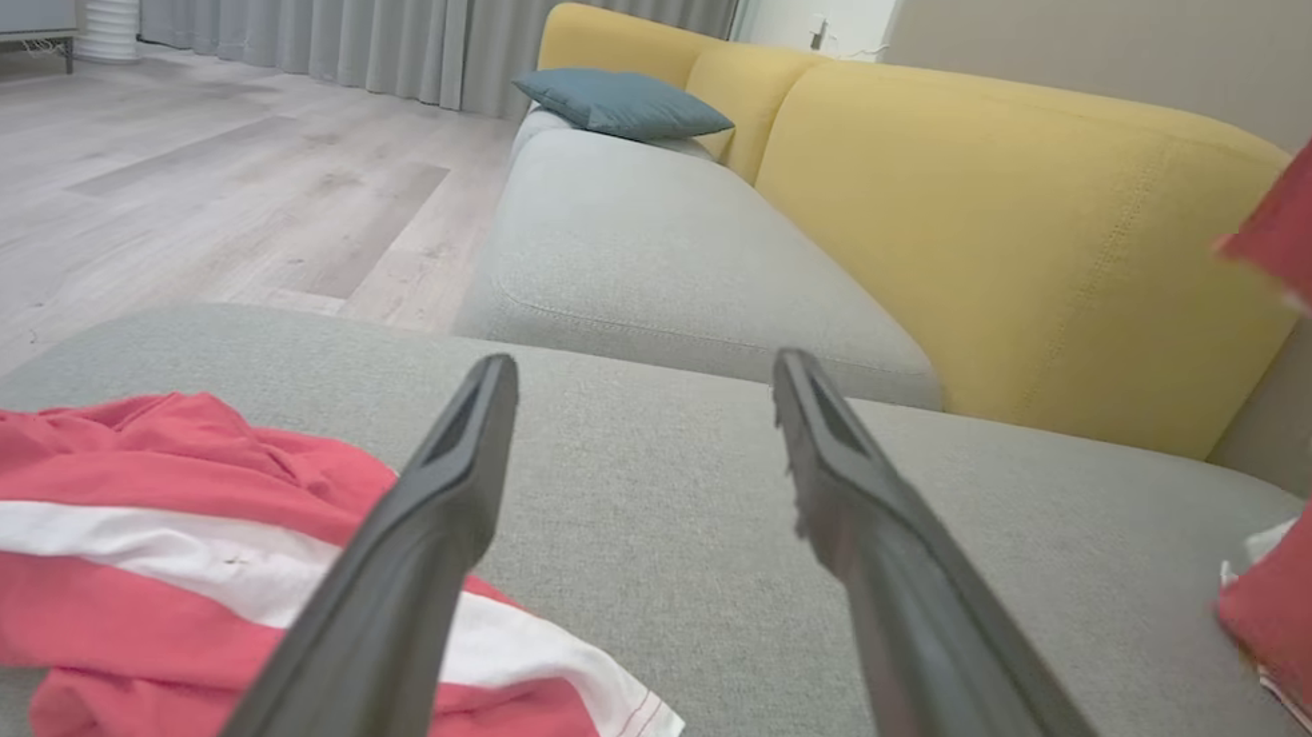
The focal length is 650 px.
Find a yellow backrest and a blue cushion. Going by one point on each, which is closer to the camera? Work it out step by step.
Yellow backrest: pixel (988, 222), depth ≈ 80.0 cm
Blue cushion: pixel (619, 104), depth ≈ 170.4 cm
Comparison: 80.0 < 170.4
Answer: yellow backrest
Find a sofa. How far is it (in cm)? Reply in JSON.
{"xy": [682, 267], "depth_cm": 78.0}
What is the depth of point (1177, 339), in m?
0.675
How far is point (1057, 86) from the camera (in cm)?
116.2
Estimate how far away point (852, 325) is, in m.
0.779
